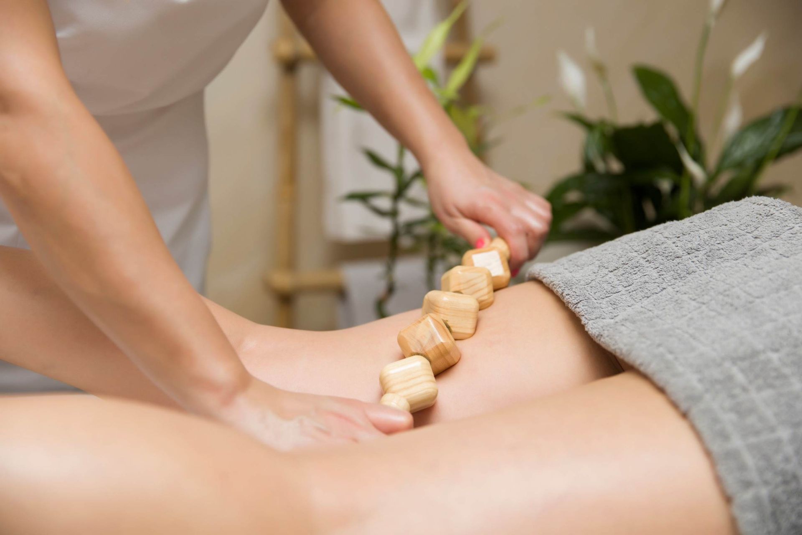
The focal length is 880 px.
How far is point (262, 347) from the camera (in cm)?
85.5
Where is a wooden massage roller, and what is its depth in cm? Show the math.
Location: (444, 327)
Endpoints: (391, 406), (502, 240)
Apparent size = √((502 − 391)² + (406 − 240)²) = 200 px
True size ≈ 18.5 cm
Distance from the camera = focal length × true size / apparent size = 880 × 18.5 / 200 = 81.4 cm
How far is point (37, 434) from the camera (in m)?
0.533
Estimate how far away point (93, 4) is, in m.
0.901
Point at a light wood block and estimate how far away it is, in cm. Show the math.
Location: (430, 342)
Endpoints: (407, 327), (459, 361)
Apparent size = √((459 − 407)² + (361 − 327)²) = 62 px
True size ≈ 5.6 cm
Distance from the camera = focal length × true size / apparent size = 880 × 5.6 / 62 = 79.5 cm
